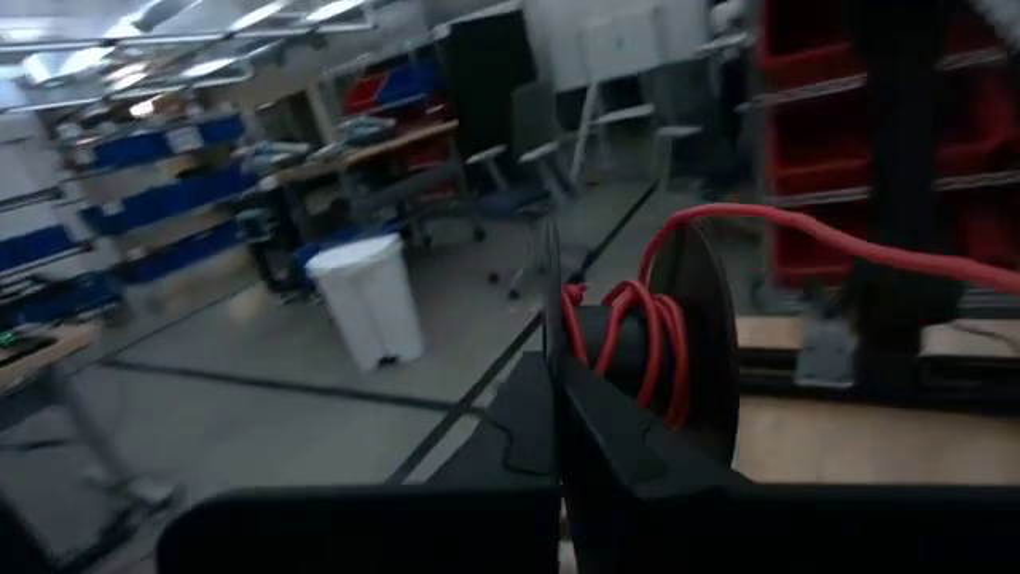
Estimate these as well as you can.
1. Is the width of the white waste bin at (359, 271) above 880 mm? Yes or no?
No.
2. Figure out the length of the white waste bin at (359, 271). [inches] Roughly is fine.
My estimate is 25 in.
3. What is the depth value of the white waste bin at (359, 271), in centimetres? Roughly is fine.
The white waste bin at (359, 271) sits about 239 cm away.
